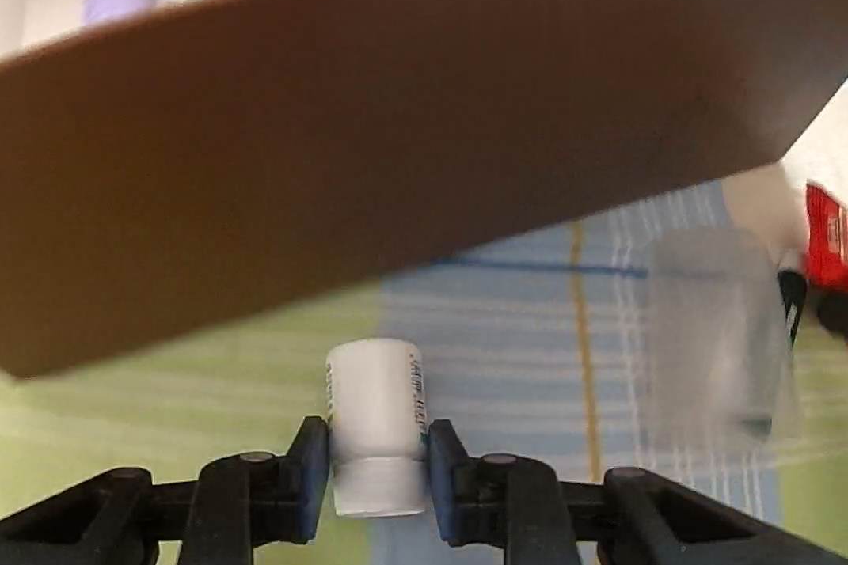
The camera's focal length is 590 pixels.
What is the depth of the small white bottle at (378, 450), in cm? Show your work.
Physical size ≈ 4.6 cm
Edges: (372, 338), (382, 516)
Apparent size = √((382 - 372)² + (516 - 338)²) = 178 px
Distance = focal length · physical size / apparent size = 590 · 4.6 / 178 = 15.2 cm
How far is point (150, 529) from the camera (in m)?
0.090
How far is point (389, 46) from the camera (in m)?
0.103
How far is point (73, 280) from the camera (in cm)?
13.2
